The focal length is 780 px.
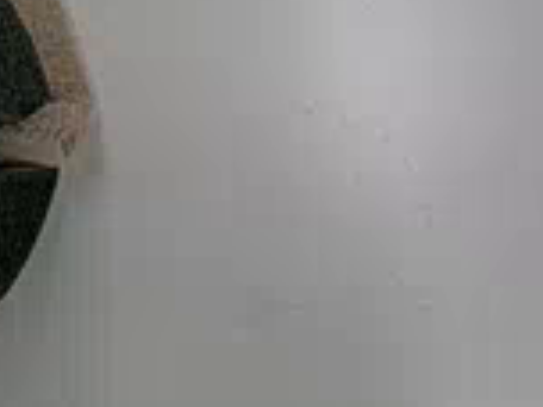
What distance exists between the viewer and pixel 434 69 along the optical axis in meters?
0.296

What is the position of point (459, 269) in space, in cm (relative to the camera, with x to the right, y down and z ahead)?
(6.2, 2.1, 25.4)

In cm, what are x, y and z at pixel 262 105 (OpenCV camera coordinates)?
(-0.3, -3.3, 25.4)

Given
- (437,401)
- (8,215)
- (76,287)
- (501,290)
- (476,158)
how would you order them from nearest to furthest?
(8,215), (76,287), (437,401), (501,290), (476,158)

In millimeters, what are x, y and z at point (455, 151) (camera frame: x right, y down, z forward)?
(67, -19, 279)

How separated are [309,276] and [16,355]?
83 millimetres

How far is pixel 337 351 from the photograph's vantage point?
0.729 feet

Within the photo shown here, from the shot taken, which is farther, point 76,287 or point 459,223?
point 459,223

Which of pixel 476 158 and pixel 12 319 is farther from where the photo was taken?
pixel 476 158

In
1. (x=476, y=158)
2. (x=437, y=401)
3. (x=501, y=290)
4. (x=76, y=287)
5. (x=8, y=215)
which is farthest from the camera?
(x=476, y=158)

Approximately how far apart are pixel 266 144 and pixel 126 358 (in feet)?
0.271

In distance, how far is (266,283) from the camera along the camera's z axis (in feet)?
0.734

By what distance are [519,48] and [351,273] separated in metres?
0.151

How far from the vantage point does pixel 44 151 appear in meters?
0.209

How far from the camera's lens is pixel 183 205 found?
0.739ft

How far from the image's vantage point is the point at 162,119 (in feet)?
0.775

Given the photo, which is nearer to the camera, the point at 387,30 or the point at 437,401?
the point at 437,401

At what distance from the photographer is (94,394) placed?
0.629ft

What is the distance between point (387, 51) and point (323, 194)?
76 mm

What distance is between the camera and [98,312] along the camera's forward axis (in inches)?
7.93

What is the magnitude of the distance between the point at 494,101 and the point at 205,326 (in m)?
0.157

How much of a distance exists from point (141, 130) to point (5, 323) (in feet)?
0.225

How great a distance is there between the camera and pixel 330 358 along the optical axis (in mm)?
220
